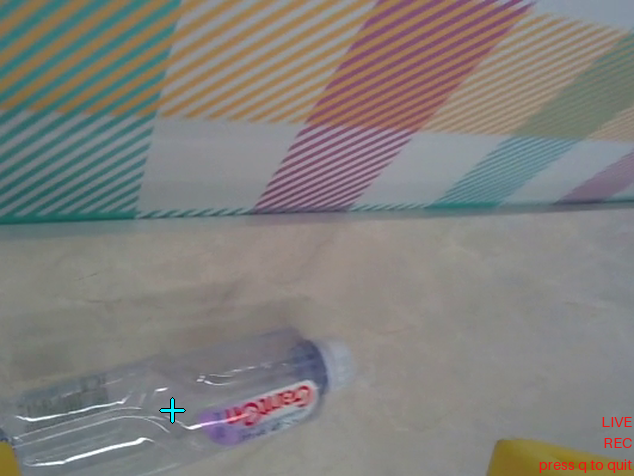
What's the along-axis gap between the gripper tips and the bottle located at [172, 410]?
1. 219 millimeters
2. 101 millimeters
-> 2.
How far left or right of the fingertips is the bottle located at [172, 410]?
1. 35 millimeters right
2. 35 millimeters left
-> 2.
